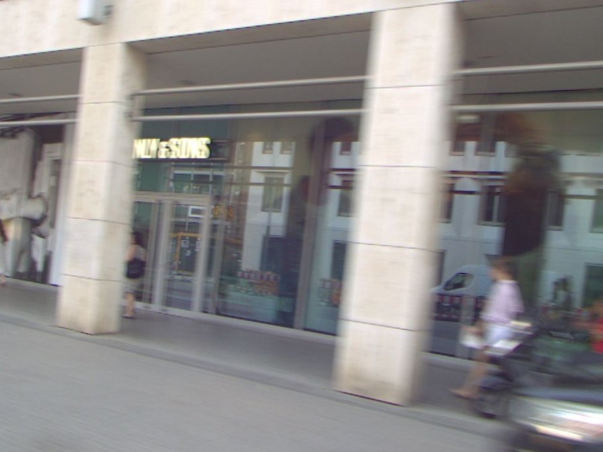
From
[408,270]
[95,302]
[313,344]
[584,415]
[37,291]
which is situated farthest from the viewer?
[37,291]

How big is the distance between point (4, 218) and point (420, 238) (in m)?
12.9

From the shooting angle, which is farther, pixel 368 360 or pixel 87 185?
pixel 87 185

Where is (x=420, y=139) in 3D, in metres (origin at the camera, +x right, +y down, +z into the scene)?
(1.30, -0.89, 7.18)

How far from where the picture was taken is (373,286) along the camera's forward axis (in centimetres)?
730

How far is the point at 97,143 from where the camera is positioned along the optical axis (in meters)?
9.92

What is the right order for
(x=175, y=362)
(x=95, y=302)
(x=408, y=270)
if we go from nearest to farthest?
(x=408, y=270) → (x=175, y=362) → (x=95, y=302)

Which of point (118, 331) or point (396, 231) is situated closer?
point (396, 231)

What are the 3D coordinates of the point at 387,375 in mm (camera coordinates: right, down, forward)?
(947, 1590, 7069)

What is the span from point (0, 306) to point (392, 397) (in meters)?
8.33

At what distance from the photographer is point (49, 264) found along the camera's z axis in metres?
15.3

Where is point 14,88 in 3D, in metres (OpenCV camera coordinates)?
(-5.92, -2.71, 13.54)

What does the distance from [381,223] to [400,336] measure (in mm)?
1233

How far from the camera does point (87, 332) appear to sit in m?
9.61

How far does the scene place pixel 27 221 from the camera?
52.2 feet

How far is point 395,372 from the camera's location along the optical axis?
23.0ft

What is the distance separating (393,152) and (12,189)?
1225 cm

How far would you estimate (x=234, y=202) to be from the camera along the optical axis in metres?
12.6

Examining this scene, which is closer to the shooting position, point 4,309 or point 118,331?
point 118,331

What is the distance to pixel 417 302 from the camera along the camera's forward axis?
7023 millimetres

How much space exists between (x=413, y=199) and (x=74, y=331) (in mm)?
5675

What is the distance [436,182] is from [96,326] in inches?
215

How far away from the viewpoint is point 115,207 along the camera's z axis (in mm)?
9847
